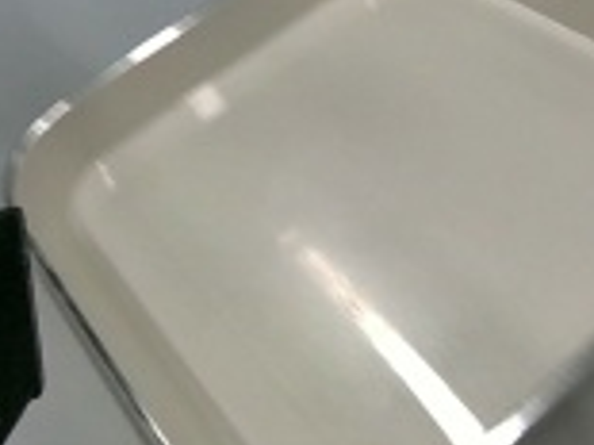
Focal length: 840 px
In this picture, how far from the camera is the point at [408, 351]?
A. 41mm
B. 20mm
C. 171mm
D. 83mm
C
Guess how far the point at [147, 278] is from the lens.
A. 205mm
B. 863mm
C. 421mm
A
does the point at [308, 170] sit further than 130mm away from the lens
A. Yes
B. No
A
How far is the point at [419, 312] from the point at [258, 182]?
A. 43mm
B. 85mm
C. 119mm
D. 60mm
D
Tell me if the point at [258, 182] is beyond 120mm from the camera.
A. No
B. Yes
B
From where the camera sits, does the point at [82, 197] lie nearer than the point at [419, 312]?
A. Yes
B. No
B
